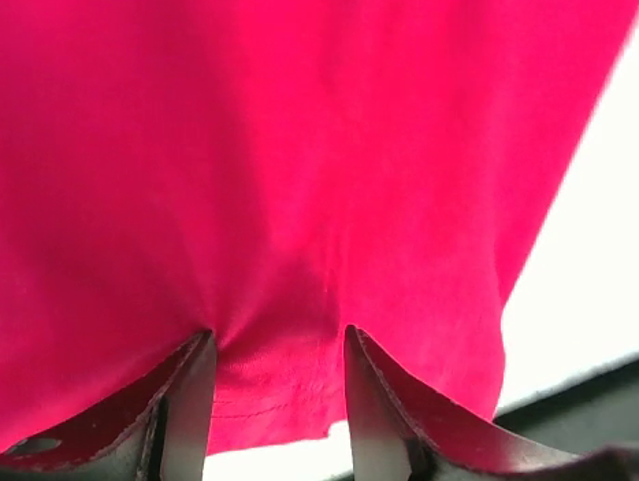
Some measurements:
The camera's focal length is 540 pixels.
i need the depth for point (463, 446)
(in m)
0.073 m
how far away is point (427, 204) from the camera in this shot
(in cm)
15.0 cm
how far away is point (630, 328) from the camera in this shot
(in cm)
24.5 cm
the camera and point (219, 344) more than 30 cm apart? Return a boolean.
false
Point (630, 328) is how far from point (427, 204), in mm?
152 mm
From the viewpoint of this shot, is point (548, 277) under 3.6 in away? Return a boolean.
false
